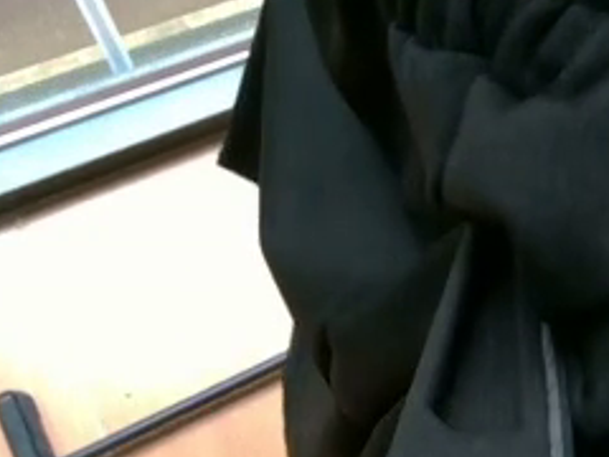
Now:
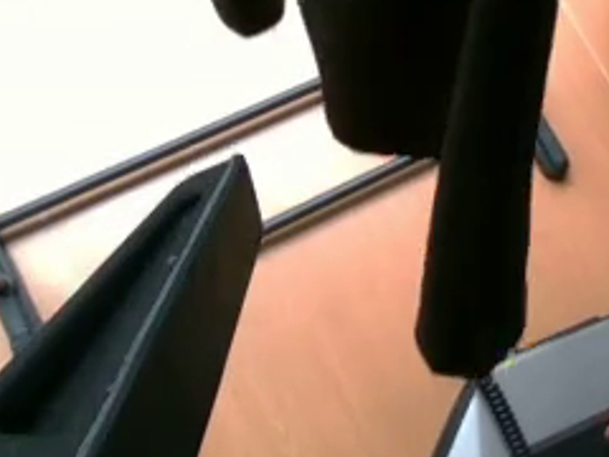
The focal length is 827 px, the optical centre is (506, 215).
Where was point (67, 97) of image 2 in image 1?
[134, 324]
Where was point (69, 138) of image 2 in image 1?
[135, 367]
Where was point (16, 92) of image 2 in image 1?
[84, 319]
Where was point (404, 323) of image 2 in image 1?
out of view
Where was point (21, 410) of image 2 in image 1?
on the gripper
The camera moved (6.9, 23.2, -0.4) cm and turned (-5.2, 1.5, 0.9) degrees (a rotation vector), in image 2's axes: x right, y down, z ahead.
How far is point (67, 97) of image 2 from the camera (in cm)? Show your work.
Match in image 1: (134, 324)
Lens distortion: small
With the camera's turn undone = (134, 324) rotated by (5.2, -1.5, -0.9) degrees = (112, 255)
Parallax in y = 255 - 97 = 158 px
Pixels from centre = 255 - 215 = 40 px
Depth = (focal length * move down - pixels from centre * move ahead) / parallax = (827 * 23.2 - 40 * (-0.4)) / 158 = (19186.4 - (-16)) / 158 = 19202.4 / 158 = 121.5 cm
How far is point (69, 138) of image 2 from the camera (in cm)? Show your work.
Match in image 1: (135, 367)
Lens distortion: small
With the camera's turn undone = (135, 367) rotated by (5.2, -1.5, -0.9) degrees = (115, 298)
Parallax in y = 298 - 138 = 160 px
Pixels from centre = 298 - 215 = 83 px
Depth = (focal length * move down - pixels from centre * move ahead) / parallax = (827 * 23.2 - 83 * (-0.4)) / 160 = (19186.4 - (-33.2)) / 160 = 19219.6 / 160 = 120.1 cm
